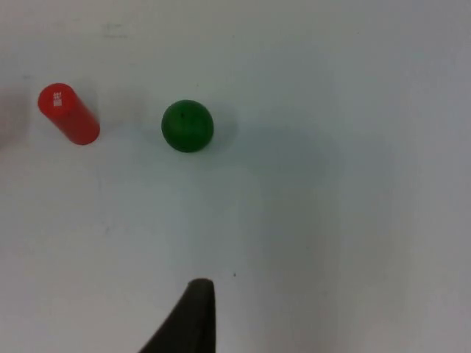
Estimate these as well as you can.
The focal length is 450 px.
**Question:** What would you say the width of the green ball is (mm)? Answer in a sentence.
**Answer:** Measured across, the green ball comes to 43 mm.

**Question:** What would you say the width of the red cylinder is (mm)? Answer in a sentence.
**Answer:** Measured across, the red cylinder comes to 27 mm.

